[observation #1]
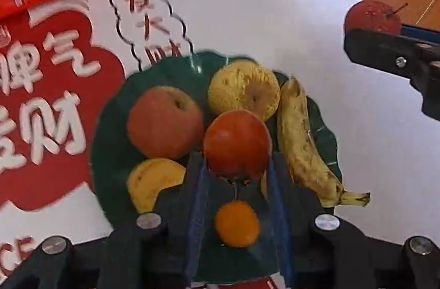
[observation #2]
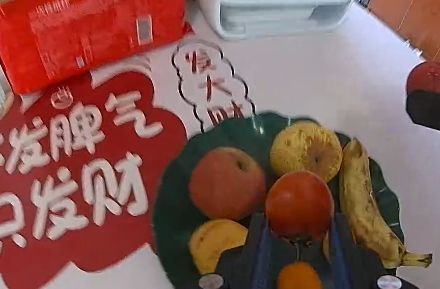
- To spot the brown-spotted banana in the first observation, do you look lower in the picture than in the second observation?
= no
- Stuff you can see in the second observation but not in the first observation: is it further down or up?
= up
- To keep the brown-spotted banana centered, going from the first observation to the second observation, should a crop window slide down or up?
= down
